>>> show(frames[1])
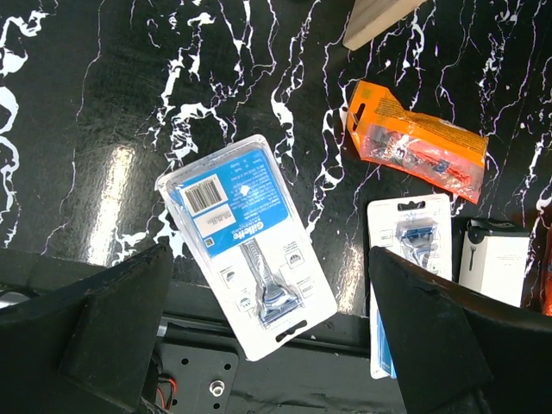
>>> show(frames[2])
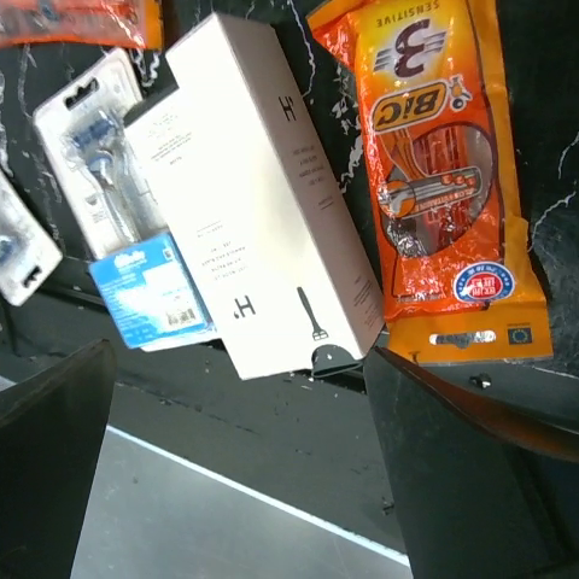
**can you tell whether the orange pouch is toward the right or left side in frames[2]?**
right

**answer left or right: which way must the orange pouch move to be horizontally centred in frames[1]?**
left

